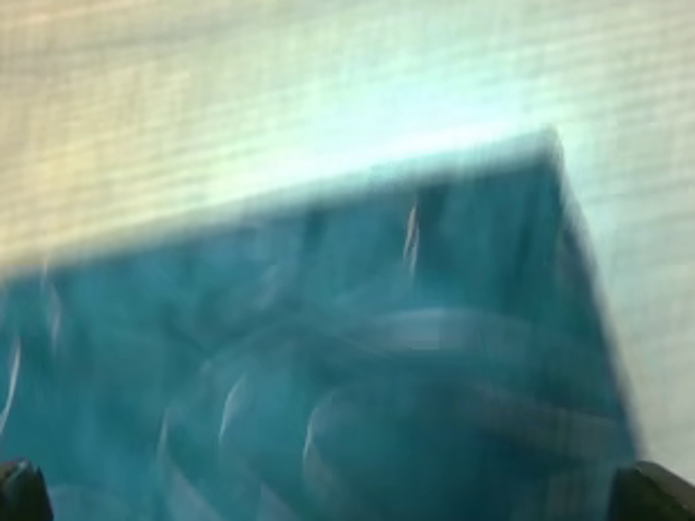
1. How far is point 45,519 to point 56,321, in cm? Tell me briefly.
The real-world distance between point 45,519 and point 56,321 is approximately 12cm.
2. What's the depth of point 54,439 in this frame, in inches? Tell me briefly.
Point 54,439 has a depth from the camera of 8in.
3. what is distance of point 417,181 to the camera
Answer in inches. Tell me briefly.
Point 417,181 appears at a camera distance of 8in.
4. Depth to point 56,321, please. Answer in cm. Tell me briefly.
The camera is separated from point 56,321 by 21cm.
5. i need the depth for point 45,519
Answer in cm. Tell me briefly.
The camera is separated from point 45,519 by 10cm.
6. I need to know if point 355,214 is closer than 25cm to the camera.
yes
